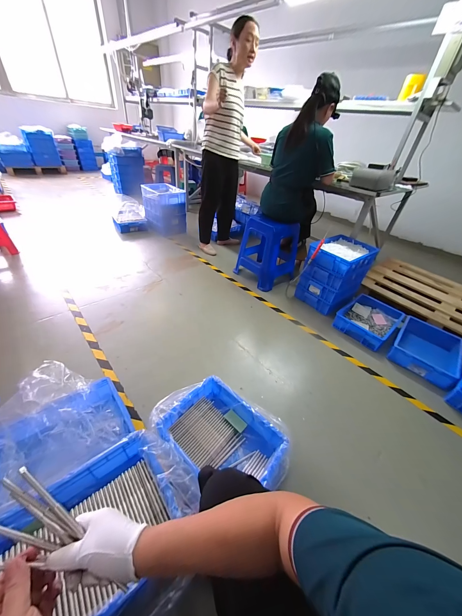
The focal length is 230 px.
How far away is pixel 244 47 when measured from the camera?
148.6cm

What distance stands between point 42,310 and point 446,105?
2960 millimetres

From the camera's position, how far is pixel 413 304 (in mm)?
1590

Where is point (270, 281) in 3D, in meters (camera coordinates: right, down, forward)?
(0.299, -0.197, 1.722)

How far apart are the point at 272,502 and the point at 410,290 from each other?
78.82 inches

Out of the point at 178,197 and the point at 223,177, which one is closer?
the point at 223,177

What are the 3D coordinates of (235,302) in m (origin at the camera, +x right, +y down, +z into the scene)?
(0.033, -0.035, 1.614)

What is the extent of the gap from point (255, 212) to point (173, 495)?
7.689ft

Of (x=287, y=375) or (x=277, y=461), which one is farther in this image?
(x=287, y=375)

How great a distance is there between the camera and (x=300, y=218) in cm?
174.2

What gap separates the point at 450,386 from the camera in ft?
3.712

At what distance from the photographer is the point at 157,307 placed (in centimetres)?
151.5

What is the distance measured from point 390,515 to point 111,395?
50.66 inches

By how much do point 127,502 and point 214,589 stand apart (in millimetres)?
362

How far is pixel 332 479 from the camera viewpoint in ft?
3.671

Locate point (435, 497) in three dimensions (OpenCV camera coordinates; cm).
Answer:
(83.4, 77.4, 92.0)

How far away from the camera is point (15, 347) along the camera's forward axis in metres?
1.128

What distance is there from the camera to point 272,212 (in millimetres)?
1731

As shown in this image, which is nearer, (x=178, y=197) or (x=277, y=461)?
(x=277, y=461)

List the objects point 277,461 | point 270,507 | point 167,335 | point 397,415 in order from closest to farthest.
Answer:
point 270,507, point 277,461, point 397,415, point 167,335

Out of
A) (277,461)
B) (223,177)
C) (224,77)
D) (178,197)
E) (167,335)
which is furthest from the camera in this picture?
(178,197)

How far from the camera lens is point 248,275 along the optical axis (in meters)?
1.904

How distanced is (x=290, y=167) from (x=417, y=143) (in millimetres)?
1359
